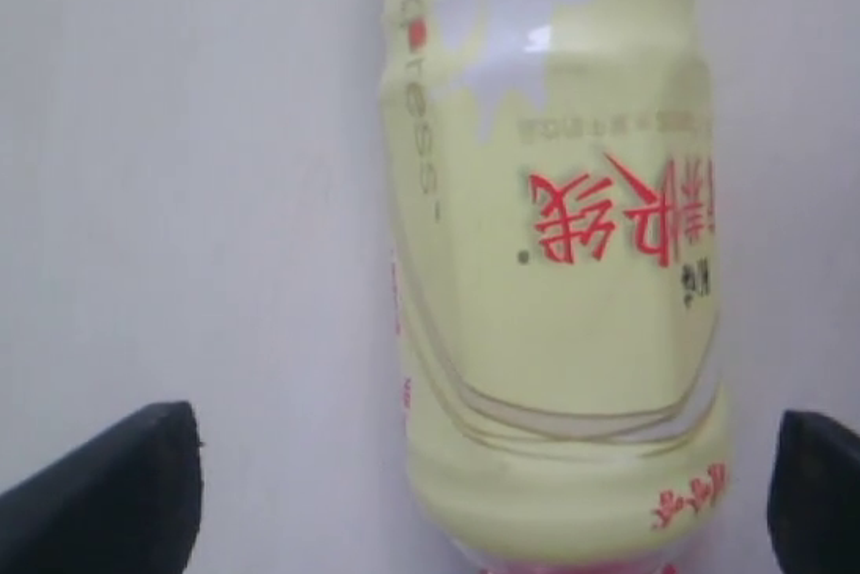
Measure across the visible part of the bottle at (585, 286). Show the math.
True size: about 5.8 cm
Endpoints: (396, 297), (718, 280)
Apparent size = sqrt((718 - 396)^2 + (297 - 280)^2) = 322 px
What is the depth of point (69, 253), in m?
0.248
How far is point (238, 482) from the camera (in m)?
0.232
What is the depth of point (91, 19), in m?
0.232
